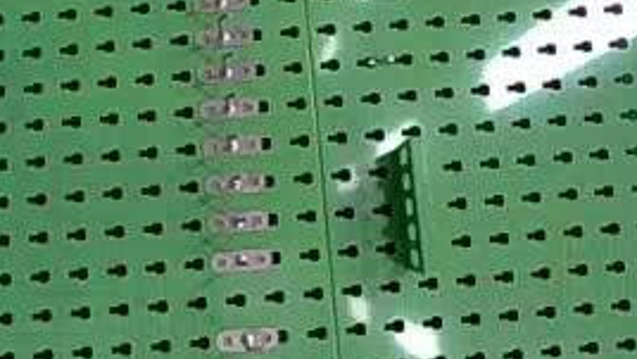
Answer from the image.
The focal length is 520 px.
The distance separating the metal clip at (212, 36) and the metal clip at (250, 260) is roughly 30.3 cm.
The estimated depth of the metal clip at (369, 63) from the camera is 70.2 cm.
